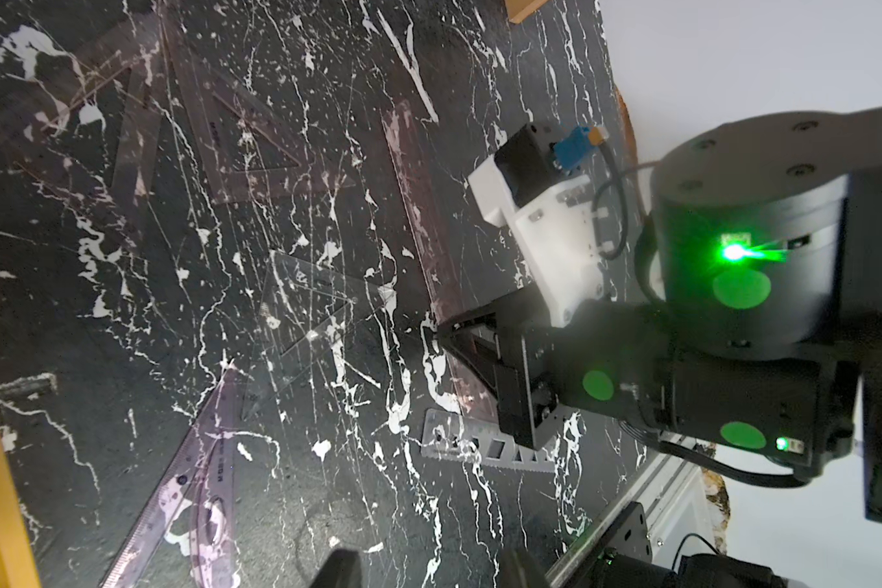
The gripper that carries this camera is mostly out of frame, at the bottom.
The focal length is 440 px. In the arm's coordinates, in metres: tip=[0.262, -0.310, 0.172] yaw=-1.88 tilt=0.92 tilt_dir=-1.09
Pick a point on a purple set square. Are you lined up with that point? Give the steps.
Purple set square: at (178, 524)
Going straight down, the gripper lands at: (213, 471)
Offset right in the picture ≈ -0.013 m
Offset up in the picture ≈ -0.021 m
Picture right, in the arm's axes = (cos(yaw), sin(yaw)) = (cos(-1.88), sin(-1.88)) = (-0.304, -0.953)
Picture up, in the arm's axes = (-sin(yaw), cos(yaw)) = (0.953, -0.304)
Move = offset right × picture right + offset up × picture up = -0.013 × (-0.304, -0.953) + (-0.021) × (0.953, -0.304) = (-0.016, 0.019) m
Target = tip + move = (0.262, -0.310) + (-0.016, 0.019) = (0.246, -0.291) m
Length of the move = √((-0.016)² + 0.019²) = 0.025 m
Lined up (within 0.02 m)? 0.025 ≥ 0.02, so no
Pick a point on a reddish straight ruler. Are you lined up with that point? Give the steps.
Reddish straight ruler: at (420, 202)
Going straight down, the gripper lands at: (213, 471)
Offset right in the picture ≈ 0.131 m
Offset up in the picture ≈ 0.162 m
Picture right, in the arm's axes = (cos(yaw), sin(yaw)) = (cos(-1.88), sin(-1.88)) = (-0.304, -0.953)
Picture up, in the arm's axes = (-sin(yaw), cos(yaw)) = (0.953, -0.304)
Move = offset right × picture right + offset up × picture up = 0.131 × (-0.304, -0.953) + 0.162 × (0.953, -0.304) = (0.115, -0.174) m
Target = tip + move = (0.262, -0.310) + (0.115, -0.174) = (0.377, -0.484) m
Length of the move = √(0.115² + (-0.174)²) = 0.209 m
Lined up (within 0.02 m)? 0.209 ≥ 0.02, so no
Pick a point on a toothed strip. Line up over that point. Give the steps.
Toothed strip: at (474, 445)
Going straight down, the gripper lands at: (213, 471)
Offset right in the picture ≈ 0.183 m
Offset up in the picture ≈ -0.005 m (measured parallel to the ground, though from here the point appears above the landing spot)
Picture right, in the arm's axes = (cos(yaw), sin(yaw)) = (cos(-1.88), sin(-1.88)) = (-0.304, -0.953)
Picture up, in the arm's axes = (-sin(yaw), cos(yaw)) = (0.953, -0.304)
Move = offset right × picture right + offset up × picture up = 0.183 × (-0.304, -0.953) + (-0.005) × (0.953, -0.304) = (-0.060, -0.173) m
Target = tip + move = (0.262, -0.310) + (-0.060, -0.173) = (0.202, -0.483) m
Length of the move = √((-0.060)² + (-0.173)²) = 0.183 m
Lined up to begin with (within 0.02 m)? 0.183 ≥ 0.02, so no
